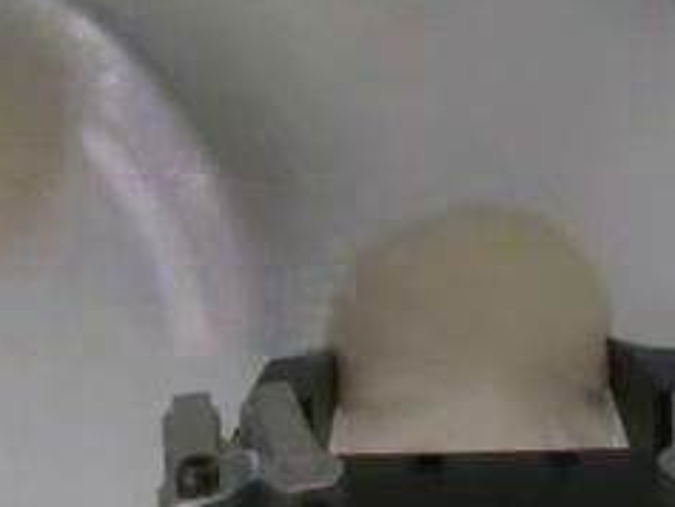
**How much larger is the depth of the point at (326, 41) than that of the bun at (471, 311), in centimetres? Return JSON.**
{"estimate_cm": 16.7}

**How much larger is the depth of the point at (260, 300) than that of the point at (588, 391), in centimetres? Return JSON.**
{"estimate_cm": 17.5}

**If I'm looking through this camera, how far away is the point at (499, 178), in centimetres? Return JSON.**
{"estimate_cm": 42.0}

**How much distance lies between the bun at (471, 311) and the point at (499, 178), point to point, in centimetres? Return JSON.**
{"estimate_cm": 20.1}

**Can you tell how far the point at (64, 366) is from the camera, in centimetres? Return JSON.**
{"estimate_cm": 37.6}

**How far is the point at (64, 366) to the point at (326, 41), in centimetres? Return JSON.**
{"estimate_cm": 16.5}

